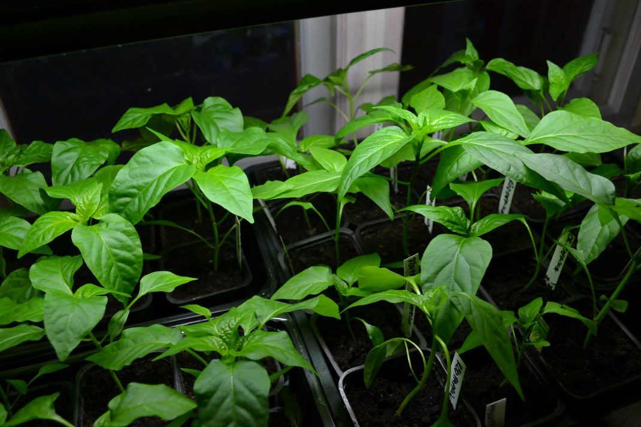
(1) Could you tell me how long the wide green leaf @ x=490, y=333 is in the real world (centimeters)? Roughly is fine. Number only.
Solution: 8
(2) What depth would a depth sensor at the camera report for the wide green leaf @ x=490, y=333 (centimeters)? Roughly is fine. Number only.
Solution: 52
(3) camera to the plant tag in soil @ x=410, y=308 distance pls
(Unit: centimeters) Roughly is fine. Number only.
Solution: 64
